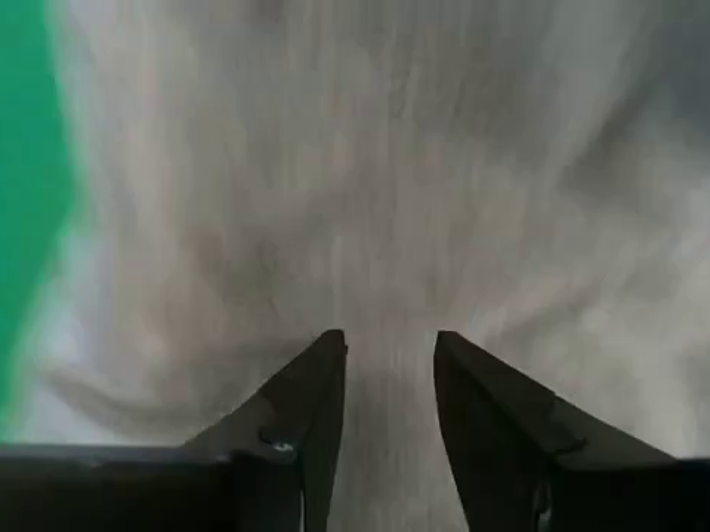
Relative to the camera, is the spot at pixel 56,200 farther off than the spot at pixel 231,420? (Y/N)

Y

Is the spot at pixel 102,166 or the spot at pixel 141,491 the nearer one?

spot at pixel 141,491

What's the length of the vector from the spot at pixel 141,491 to the spot at pixel 102,166 in m? Number only.

0.150

How far does the spot at pixel 326,359 lie from the point of view of this shot in m? Number only.

0.087

I want the one farther from the camera, the spot at pixel 700,491 or the spot at pixel 317,393.

spot at pixel 317,393

Estimate, in the real 3D scene, the distance from the spot at pixel 700,491 to the spot at pixel 317,393. Report lengths in m. Number only.

0.048

Estimate the real-world distance between the spot at pixel 231,420 and the spot at pixel 326,359. Report lengths in m. Number only.

0.025

